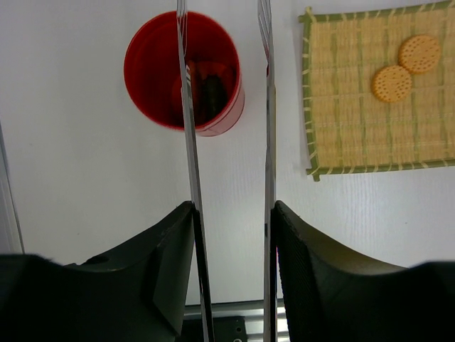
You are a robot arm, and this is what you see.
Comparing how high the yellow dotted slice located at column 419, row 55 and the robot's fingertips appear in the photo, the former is higher.
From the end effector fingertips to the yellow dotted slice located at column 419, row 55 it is 36 centimeters.
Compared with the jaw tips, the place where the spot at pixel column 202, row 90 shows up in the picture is higher.
